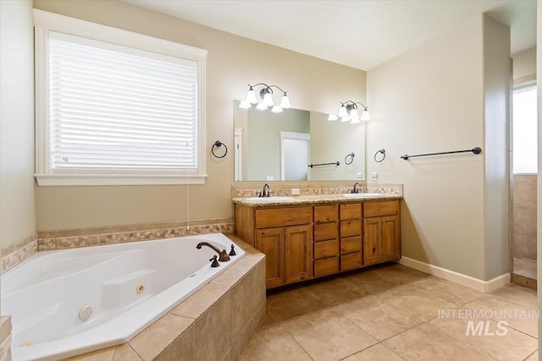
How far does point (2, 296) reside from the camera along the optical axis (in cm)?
121

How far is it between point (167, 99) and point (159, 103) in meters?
0.08

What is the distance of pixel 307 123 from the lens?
2953 mm

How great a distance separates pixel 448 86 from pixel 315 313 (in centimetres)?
249

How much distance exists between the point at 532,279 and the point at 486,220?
0.76 m

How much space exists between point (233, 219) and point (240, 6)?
1.94 m

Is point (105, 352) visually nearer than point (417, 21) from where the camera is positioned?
Yes

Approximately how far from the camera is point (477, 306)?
1.96m

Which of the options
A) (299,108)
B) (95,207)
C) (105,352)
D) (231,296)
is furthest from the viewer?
(299,108)

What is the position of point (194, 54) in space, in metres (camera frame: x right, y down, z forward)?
(-0.73, -1.20, 2.32)

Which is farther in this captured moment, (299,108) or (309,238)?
(299,108)

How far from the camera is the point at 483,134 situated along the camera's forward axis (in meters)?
2.20

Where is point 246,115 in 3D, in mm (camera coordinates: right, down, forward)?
(-252, -682, 2564)

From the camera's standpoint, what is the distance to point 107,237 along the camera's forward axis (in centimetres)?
201

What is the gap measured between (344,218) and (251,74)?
178 cm

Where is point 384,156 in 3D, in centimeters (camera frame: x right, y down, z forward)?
(144, -30, 313)

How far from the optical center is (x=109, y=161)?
2.03m

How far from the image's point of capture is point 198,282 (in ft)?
4.17

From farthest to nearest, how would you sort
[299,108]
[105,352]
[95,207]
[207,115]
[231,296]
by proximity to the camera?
[299,108], [207,115], [95,207], [231,296], [105,352]

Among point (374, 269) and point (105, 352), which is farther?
point (374, 269)

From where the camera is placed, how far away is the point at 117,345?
0.86m

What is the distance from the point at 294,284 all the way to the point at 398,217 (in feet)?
4.89

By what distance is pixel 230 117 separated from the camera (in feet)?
8.18
